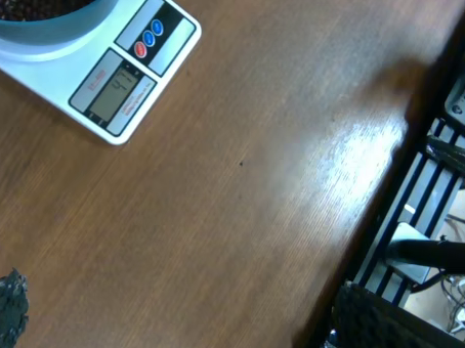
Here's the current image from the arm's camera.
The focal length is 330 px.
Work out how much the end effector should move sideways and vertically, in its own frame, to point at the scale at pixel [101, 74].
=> 7.8 cm to the left; 2.5 cm up.
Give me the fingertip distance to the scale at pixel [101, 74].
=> 26.4 cm.
